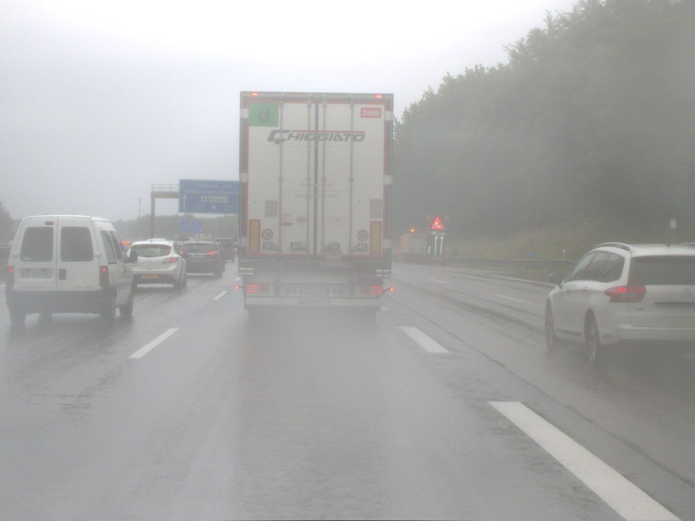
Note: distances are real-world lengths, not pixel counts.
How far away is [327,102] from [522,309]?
473cm

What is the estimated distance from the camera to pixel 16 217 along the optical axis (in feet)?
81.3

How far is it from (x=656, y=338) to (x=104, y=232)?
1173 centimetres

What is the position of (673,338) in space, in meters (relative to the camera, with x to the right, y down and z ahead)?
(3.46, 0.82, 15.83)

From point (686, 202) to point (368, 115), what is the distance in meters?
53.5

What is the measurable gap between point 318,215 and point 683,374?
1017cm

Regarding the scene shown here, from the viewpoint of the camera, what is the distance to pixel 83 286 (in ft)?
81.4

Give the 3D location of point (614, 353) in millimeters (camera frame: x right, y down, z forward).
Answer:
(2901, 1003, 16181)

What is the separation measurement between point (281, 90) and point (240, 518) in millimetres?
7107

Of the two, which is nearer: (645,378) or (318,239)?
(645,378)

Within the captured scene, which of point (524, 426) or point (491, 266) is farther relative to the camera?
point (491, 266)

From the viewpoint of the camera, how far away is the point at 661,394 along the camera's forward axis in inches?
624

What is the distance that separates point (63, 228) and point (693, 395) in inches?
490

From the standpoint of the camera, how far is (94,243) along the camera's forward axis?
24.9m

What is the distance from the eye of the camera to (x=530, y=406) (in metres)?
13.7

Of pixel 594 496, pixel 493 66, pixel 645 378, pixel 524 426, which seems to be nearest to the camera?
pixel 594 496

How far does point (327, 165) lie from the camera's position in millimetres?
24929

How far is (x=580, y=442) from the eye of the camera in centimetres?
1127

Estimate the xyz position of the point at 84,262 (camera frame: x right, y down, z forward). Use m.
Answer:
(-4.39, 0.03, 24.78)

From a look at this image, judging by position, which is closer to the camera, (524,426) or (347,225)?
(524,426)

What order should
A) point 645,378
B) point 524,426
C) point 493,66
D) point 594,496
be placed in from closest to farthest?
point 594,496
point 524,426
point 645,378
point 493,66

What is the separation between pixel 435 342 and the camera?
21.7 meters

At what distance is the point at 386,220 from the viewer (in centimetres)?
2502
